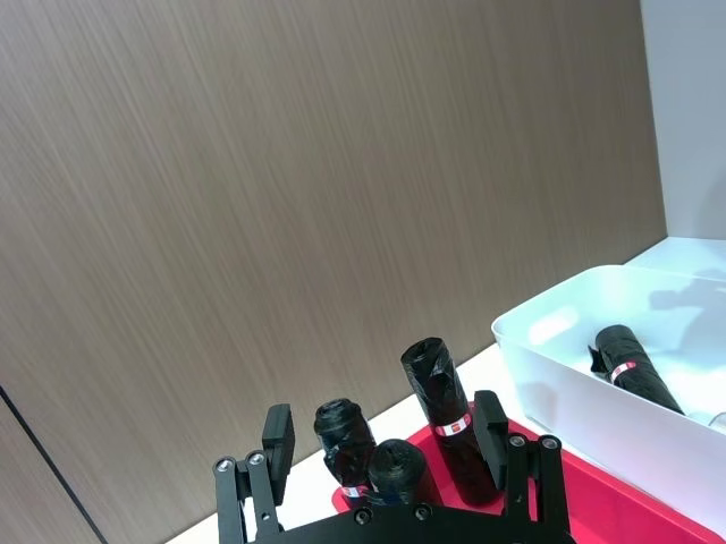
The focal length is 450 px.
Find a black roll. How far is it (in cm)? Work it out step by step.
Location: (399, 475)
Opposite edges: (369, 472), (429, 471)
Apparent span = sqrt((429 - 369)**2 + (472 - 471)**2) = 60 px
Physical span ~ 3.8 cm
Depth = focal length * physical span / apparent span = 450 * 3.8 / 60 = 28.5 cm
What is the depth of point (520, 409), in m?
0.531
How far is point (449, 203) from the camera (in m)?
0.622
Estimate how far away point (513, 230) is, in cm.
67.6
